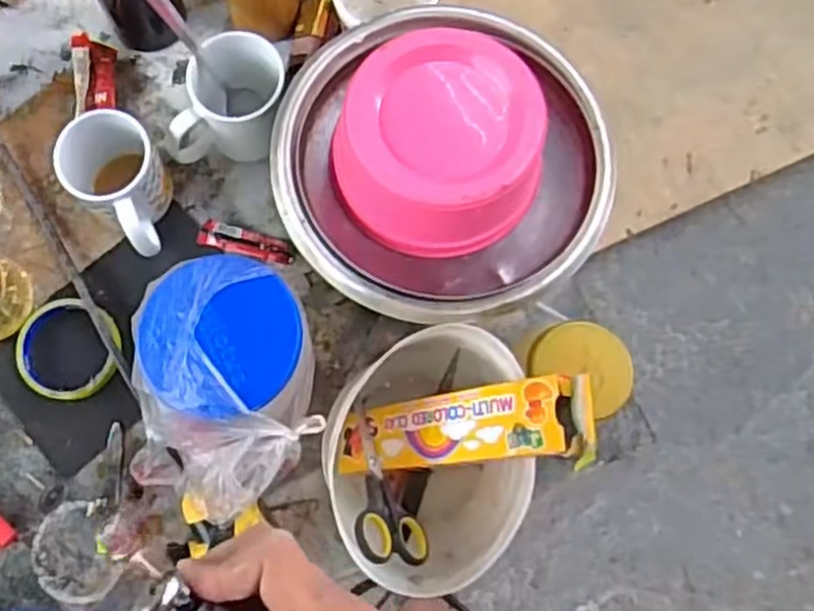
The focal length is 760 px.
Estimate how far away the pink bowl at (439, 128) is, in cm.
56.4
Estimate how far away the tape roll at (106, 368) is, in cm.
66.1
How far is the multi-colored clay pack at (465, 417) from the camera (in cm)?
54.1
